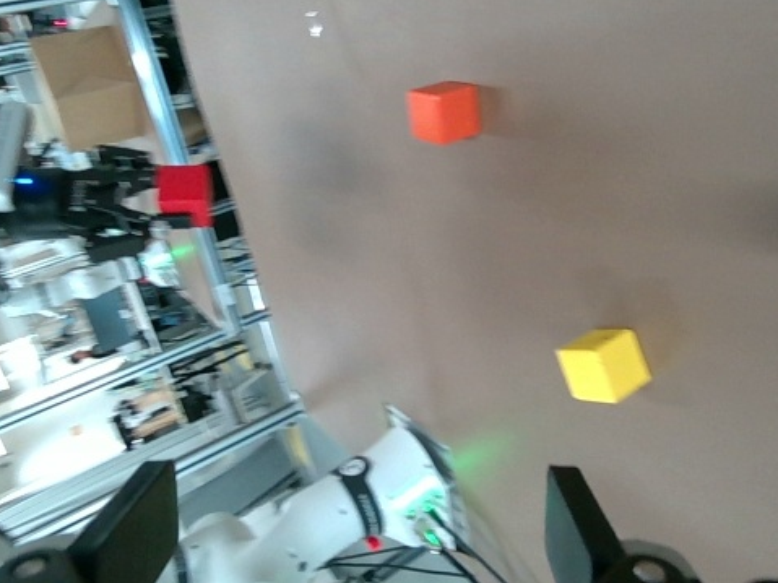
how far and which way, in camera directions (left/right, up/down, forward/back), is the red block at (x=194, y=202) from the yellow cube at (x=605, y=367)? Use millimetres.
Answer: Left: 384 mm / up: 149 mm / forward: 104 mm.
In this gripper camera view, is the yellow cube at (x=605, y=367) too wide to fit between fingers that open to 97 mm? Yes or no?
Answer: No.
